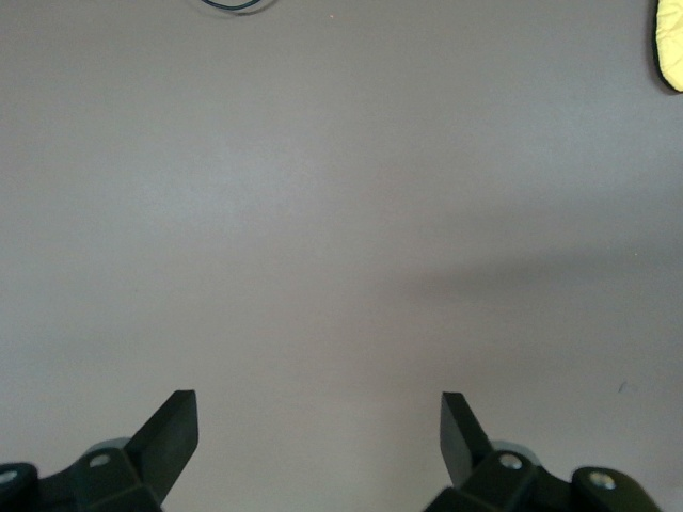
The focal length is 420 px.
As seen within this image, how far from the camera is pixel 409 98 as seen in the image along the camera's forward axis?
1.864 ft

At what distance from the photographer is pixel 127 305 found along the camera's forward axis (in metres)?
0.633

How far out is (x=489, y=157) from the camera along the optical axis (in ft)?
1.888

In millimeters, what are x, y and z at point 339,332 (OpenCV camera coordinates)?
(-7, 108, 623)

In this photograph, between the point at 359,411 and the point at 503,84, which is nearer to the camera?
the point at 503,84

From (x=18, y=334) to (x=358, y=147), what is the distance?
1.983 ft

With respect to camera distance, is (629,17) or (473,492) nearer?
(473,492)

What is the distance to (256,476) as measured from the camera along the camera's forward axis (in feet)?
2.190

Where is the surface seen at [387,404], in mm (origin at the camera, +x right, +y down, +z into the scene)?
(66, 223, 638)

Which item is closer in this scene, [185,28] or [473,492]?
[473,492]

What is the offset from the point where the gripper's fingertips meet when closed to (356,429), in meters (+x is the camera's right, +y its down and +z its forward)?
(0.029, 0.202, 0.482)

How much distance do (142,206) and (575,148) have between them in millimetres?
625

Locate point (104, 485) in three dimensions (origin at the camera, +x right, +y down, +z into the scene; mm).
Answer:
(-56, 52, 95)

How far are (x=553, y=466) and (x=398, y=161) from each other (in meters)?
0.530

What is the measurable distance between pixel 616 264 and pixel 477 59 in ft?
1.150

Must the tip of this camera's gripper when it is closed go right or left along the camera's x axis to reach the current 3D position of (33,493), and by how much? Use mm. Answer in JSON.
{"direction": "left", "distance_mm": 63}

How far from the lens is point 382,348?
2.047ft

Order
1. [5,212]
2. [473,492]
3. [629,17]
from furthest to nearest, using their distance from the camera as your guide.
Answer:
1. [5,212]
2. [629,17]
3. [473,492]

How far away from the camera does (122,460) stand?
0.109m

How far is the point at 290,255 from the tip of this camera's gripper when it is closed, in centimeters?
45.5

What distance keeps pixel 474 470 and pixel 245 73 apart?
58.7cm

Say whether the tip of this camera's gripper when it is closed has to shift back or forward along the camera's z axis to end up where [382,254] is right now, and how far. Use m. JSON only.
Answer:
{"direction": "forward", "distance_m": 0.438}

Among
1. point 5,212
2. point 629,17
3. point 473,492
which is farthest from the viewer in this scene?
point 5,212

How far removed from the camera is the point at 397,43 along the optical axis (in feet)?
1.833

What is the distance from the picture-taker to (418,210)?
590 mm

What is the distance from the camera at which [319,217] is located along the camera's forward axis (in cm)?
59.8

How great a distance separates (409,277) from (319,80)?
1.002ft
